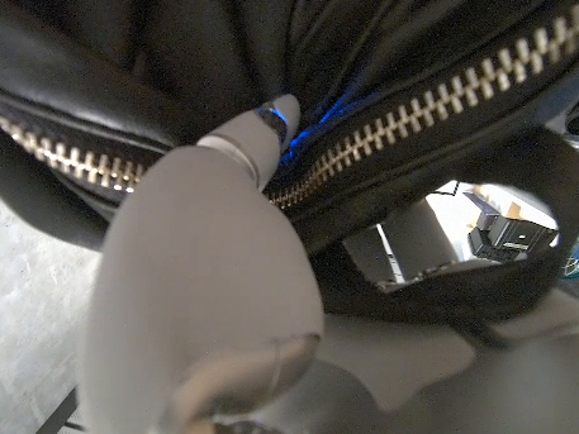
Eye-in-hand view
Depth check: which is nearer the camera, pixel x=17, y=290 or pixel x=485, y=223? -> pixel x=17, y=290
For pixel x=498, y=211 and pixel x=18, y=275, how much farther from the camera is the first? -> 110.8 cm
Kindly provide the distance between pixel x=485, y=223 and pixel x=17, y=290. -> 268.3 cm
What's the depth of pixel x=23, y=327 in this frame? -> 95.9 cm
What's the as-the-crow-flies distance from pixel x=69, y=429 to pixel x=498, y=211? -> 268.2 cm
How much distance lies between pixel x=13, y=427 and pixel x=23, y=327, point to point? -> 35.9 cm
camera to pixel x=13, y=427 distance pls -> 95.3 cm
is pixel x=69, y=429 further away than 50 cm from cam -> yep
